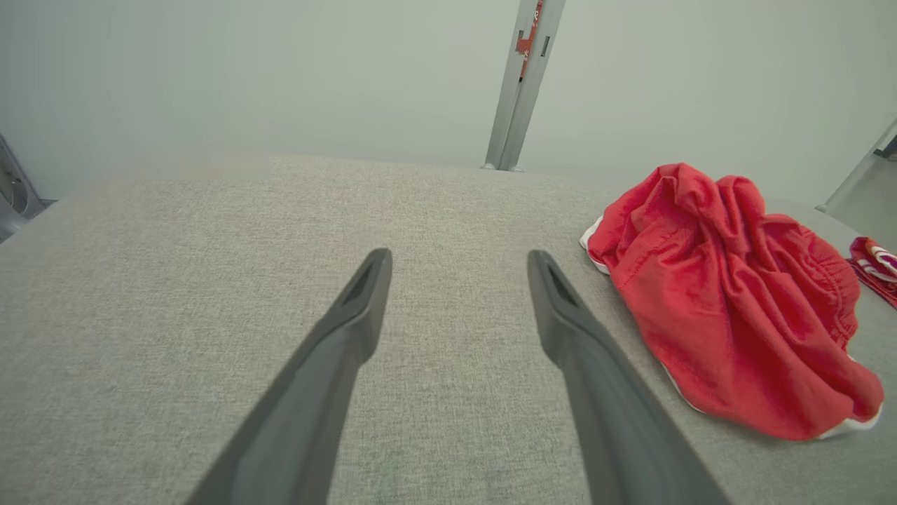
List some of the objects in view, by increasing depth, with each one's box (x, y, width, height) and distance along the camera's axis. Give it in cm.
1. red cloth: [588, 163, 296, 277], 19.4 cm
2. metal post: [482, 0, 84, 170], 60.2 cm

